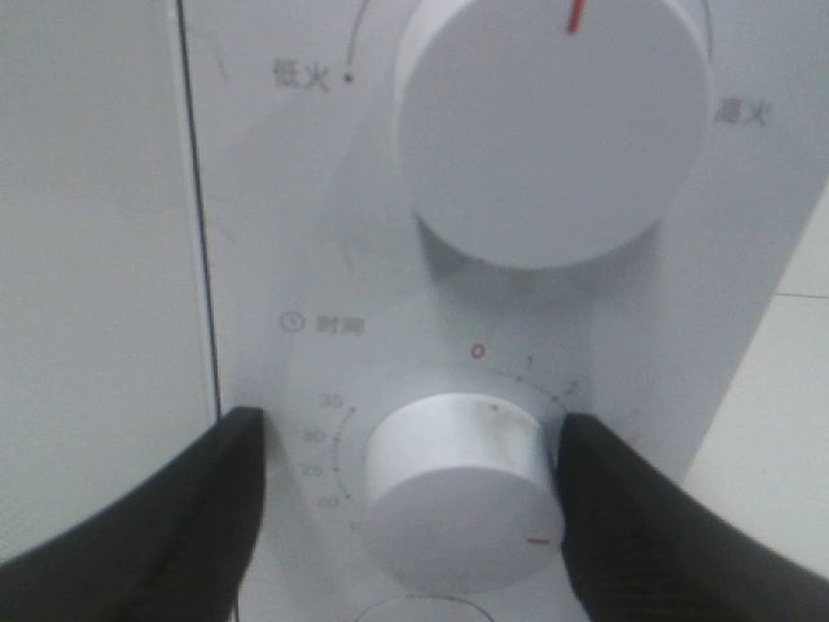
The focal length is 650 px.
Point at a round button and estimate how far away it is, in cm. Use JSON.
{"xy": [548, 141], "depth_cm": 7.6}
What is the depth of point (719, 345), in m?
0.113
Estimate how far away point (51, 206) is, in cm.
9.7
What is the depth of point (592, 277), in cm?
10.4
